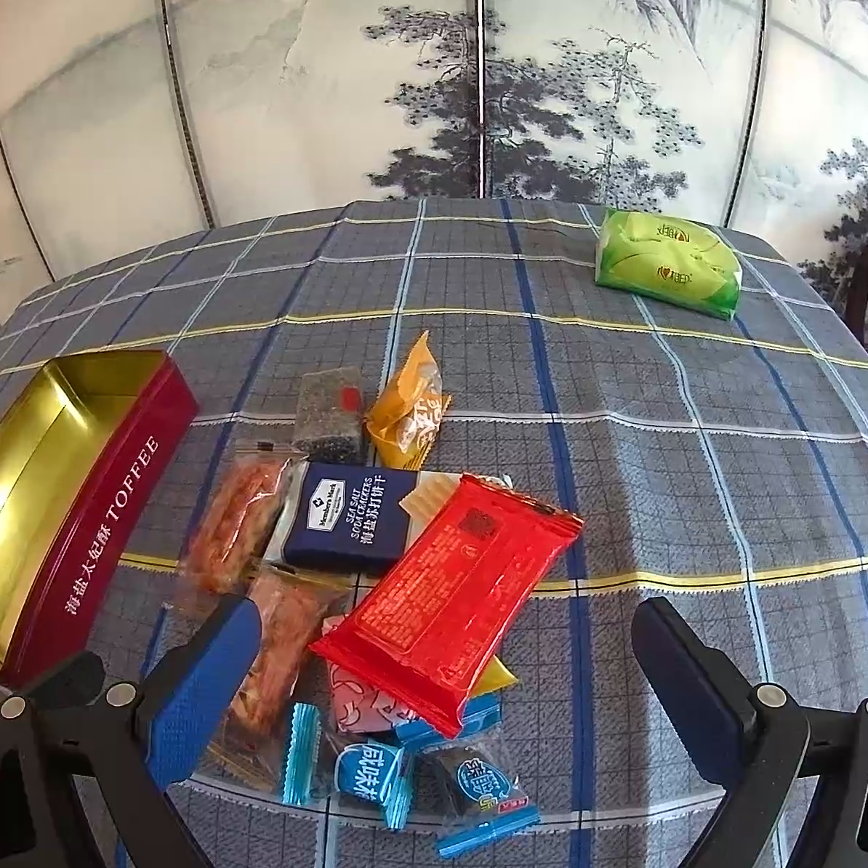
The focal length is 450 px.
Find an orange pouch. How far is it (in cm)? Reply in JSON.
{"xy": [407, 414], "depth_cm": 23.4}
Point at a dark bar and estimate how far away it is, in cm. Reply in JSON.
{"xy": [331, 414], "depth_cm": 24.0}
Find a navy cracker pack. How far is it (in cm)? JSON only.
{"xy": [349, 523], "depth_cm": 20.9}
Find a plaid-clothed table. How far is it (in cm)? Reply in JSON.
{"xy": [734, 486], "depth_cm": 23.2}
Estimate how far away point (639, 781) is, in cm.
14.3
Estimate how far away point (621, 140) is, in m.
0.539
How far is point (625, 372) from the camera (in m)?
0.291
